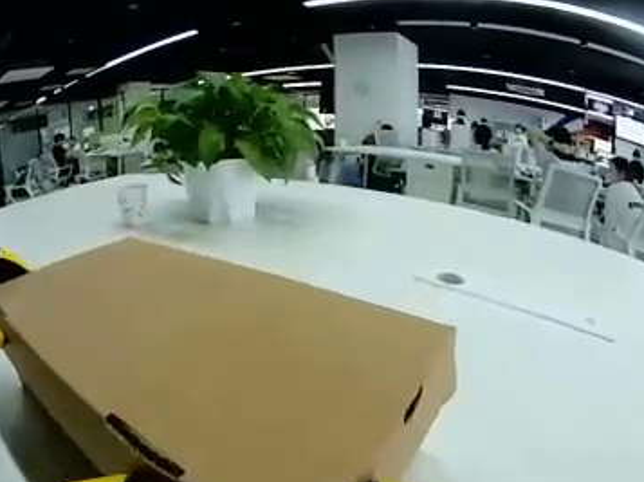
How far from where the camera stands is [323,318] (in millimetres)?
182

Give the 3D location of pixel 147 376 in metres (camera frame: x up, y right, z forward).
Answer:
(-0.052, -0.067, 0.130)

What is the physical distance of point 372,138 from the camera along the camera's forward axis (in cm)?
521.7

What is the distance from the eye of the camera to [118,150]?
208.33 inches

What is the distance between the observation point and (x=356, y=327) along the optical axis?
0.174 meters

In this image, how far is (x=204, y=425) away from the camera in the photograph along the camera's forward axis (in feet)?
0.355

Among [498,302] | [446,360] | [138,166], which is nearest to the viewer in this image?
[446,360]

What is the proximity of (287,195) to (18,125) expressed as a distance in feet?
21.564

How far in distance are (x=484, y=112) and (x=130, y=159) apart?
6.088m

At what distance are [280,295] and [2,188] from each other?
2.831 metres

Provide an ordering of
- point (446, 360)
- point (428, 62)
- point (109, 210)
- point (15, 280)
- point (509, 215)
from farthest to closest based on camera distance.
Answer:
point (428, 62), point (509, 215), point (109, 210), point (15, 280), point (446, 360)

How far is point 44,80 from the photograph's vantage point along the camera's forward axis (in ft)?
16.078

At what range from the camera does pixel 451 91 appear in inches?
254.89

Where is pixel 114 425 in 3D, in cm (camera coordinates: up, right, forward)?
(-6.1, -6.9, 10.4)

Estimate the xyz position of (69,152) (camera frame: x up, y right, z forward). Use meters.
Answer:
(1.662, -4.047, 5.225)

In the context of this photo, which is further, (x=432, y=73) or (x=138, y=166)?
(x=432, y=73)

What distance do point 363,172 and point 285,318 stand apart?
4.199 m

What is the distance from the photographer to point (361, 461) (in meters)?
0.099

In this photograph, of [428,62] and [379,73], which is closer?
[379,73]

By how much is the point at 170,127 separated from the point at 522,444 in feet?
2.294

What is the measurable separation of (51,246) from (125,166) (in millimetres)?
5510

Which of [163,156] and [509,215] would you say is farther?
[509,215]

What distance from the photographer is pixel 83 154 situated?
5.304m
